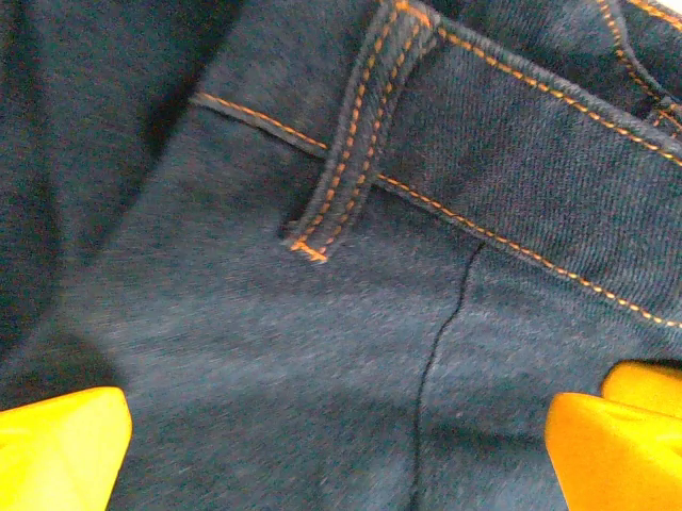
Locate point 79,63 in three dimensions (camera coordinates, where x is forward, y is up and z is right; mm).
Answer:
(101, 48, -62)

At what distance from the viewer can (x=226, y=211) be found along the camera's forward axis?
0.109 metres

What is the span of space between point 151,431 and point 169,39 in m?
0.103

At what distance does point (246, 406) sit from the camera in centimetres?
11.9

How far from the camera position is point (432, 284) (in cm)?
12.3

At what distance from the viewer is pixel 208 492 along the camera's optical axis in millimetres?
117

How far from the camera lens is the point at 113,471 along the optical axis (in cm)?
9.0

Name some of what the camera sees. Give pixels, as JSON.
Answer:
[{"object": "denim skirt", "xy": [266, 351]}]

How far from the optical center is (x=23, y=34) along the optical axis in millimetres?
98

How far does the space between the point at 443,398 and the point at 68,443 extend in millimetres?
104

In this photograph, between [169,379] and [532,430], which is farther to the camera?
[532,430]

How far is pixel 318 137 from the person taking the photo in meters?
0.111

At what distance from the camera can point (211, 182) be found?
0.354 feet

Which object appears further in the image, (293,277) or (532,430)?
(532,430)

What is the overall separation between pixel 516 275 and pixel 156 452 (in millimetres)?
114

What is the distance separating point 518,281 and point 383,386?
0.052m

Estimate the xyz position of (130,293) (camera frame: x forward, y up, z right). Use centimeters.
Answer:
(10.5, -0.9, -5.1)
